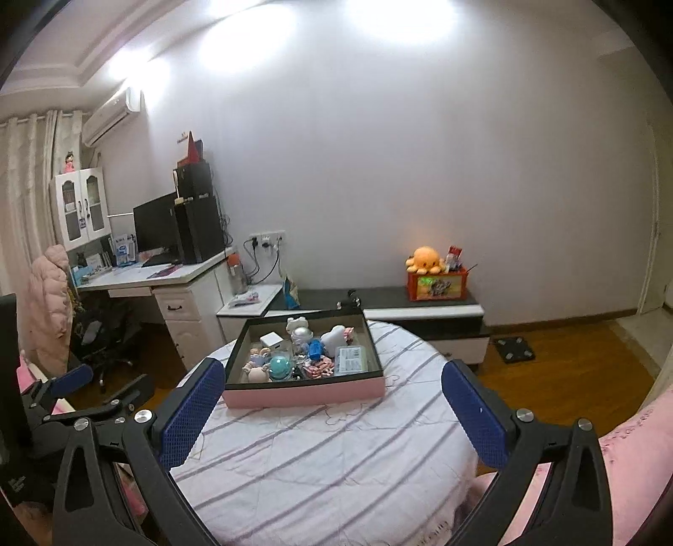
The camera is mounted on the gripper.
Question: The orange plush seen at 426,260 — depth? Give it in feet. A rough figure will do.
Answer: 4

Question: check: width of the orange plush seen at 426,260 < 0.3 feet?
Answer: no

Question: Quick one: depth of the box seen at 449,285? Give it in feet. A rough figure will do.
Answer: 4

